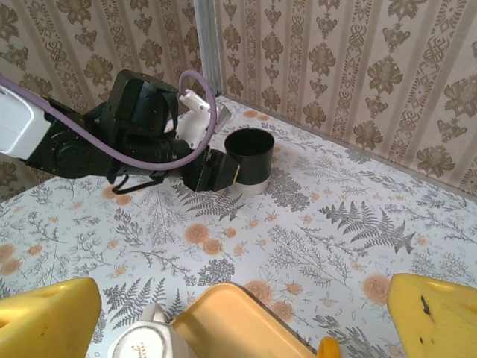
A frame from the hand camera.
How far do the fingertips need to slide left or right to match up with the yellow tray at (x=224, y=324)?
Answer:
20 mm to the left.
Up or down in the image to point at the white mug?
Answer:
Down.
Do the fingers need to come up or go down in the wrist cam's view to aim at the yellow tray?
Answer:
Down.
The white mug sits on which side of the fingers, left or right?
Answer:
Left.
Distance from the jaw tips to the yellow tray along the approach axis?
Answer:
191 mm.
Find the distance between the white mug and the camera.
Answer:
263 mm.
